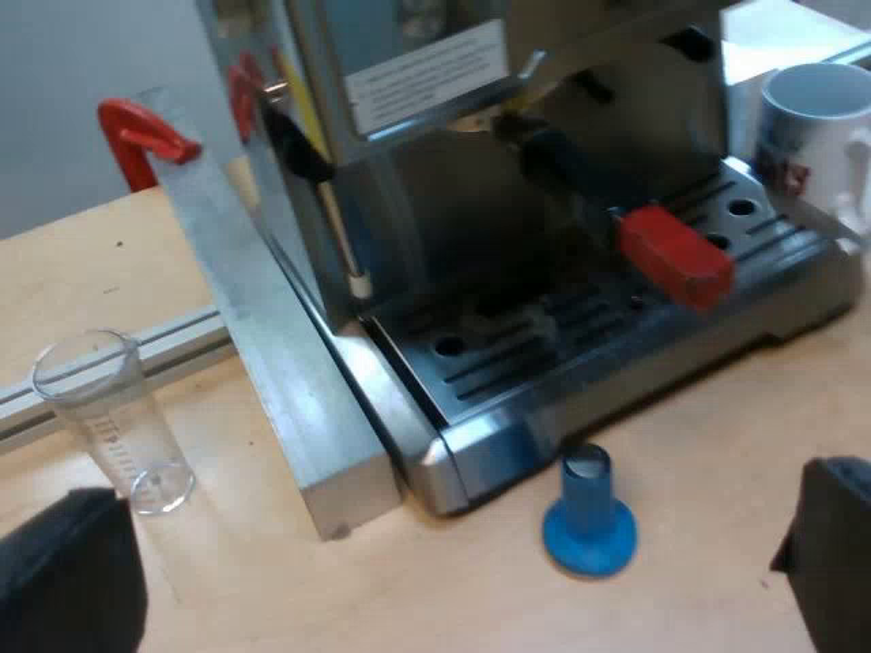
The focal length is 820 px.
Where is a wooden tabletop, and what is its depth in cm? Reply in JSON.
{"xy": [708, 463], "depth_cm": 47.9}
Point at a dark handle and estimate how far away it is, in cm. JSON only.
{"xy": [599, 197], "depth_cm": 34.8}
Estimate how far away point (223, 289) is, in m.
0.582
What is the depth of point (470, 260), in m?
0.548
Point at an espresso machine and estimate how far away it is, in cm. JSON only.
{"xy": [436, 191], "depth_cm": 50.7}
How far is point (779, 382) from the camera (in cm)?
51.4
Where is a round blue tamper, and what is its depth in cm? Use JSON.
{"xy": [589, 514], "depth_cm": 41.6}
